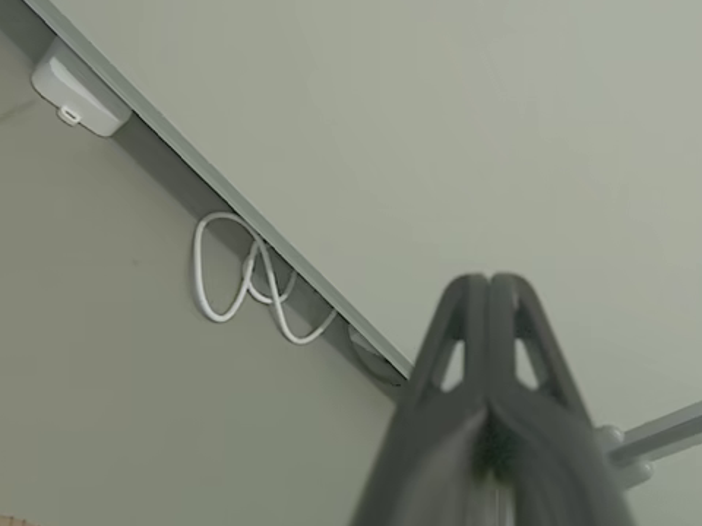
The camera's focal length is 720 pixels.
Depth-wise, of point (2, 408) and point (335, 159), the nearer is point (2, 408).
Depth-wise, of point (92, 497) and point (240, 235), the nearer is point (92, 497).
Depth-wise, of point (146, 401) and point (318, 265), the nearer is point (146, 401).
